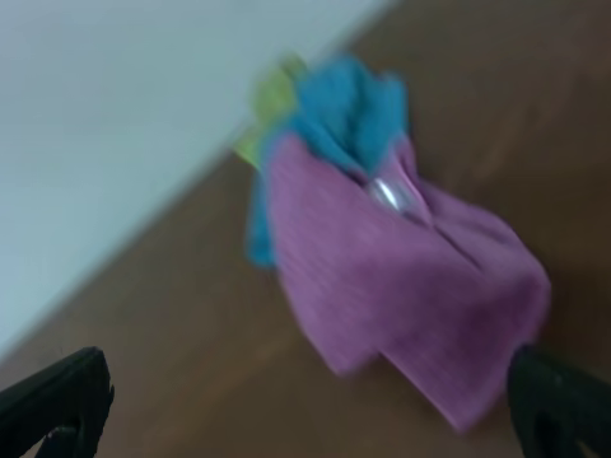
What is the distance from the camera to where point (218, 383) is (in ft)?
1.043

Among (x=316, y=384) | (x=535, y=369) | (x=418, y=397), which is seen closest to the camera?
(x=535, y=369)

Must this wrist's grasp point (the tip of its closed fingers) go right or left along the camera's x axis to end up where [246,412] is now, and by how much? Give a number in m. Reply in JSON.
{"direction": "left", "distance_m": 0.041}

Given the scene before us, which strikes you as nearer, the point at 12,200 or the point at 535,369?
the point at 535,369

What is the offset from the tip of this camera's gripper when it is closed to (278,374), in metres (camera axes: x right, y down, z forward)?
(-0.019, 0.068, 0.196)

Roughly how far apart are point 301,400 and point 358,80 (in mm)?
270

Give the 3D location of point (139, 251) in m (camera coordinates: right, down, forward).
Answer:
(-0.208, 0.028, 0.514)

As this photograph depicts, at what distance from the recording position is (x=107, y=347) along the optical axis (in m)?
0.432

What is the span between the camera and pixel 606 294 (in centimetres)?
20.7

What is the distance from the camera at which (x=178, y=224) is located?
495 millimetres

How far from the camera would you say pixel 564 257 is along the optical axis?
22.9 centimetres

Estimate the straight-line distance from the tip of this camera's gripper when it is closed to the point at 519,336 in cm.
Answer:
16.6

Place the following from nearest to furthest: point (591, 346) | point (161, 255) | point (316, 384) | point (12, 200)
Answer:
point (591, 346) → point (316, 384) → point (161, 255) → point (12, 200)

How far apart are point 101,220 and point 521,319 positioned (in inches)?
21.43

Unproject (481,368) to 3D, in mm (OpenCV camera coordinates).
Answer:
(92, 72, 214)

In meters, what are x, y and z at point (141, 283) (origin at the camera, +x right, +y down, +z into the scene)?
(-0.186, 0.062, 0.468)

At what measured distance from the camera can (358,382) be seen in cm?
25.5

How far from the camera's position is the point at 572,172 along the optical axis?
0.833 feet

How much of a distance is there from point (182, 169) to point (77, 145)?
134 millimetres

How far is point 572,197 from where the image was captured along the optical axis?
9.64 inches

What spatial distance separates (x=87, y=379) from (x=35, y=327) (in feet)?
1.920

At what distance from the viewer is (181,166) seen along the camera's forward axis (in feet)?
1.901

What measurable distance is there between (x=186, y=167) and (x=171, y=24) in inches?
7.15

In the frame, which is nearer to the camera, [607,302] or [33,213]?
[607,302]

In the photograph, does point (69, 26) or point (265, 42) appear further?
point (265, 42)

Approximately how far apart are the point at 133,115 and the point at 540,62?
0.451 m

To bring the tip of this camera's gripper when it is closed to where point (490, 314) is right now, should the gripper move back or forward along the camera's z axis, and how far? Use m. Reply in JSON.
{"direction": "forward", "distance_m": 0.122}
